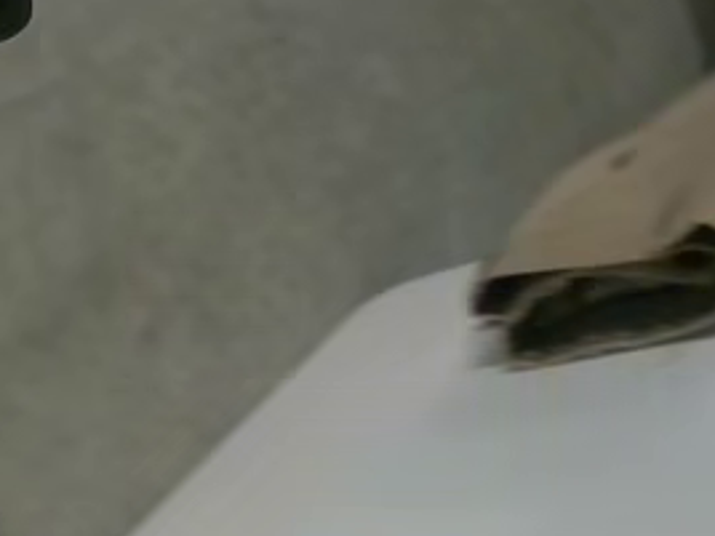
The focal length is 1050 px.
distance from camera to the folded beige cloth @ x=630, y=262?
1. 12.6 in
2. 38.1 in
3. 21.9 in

3.

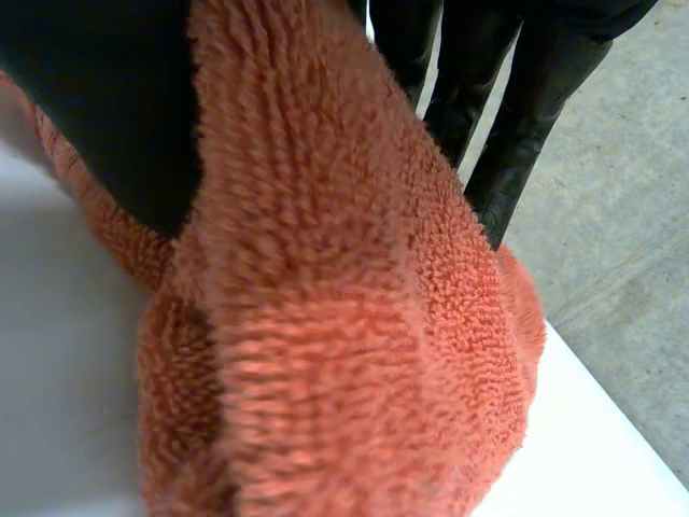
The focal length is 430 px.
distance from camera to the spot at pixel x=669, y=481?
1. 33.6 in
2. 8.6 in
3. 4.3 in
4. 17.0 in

4.

